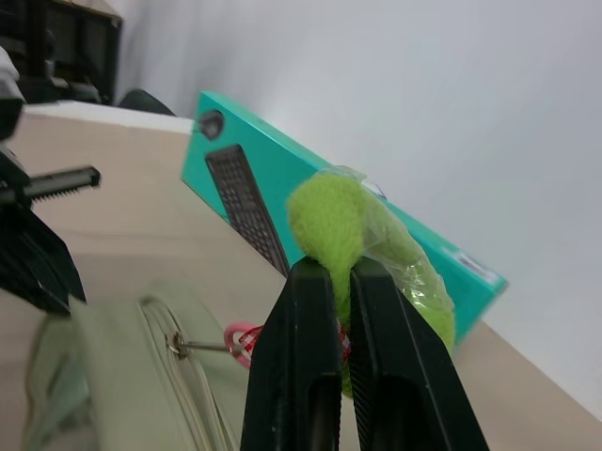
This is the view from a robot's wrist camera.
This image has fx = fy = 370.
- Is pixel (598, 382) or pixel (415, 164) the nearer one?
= pixel (598, 382)
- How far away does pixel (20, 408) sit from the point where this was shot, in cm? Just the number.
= 24
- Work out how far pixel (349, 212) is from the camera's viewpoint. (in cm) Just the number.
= 9
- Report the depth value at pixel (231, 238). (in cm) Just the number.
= 53
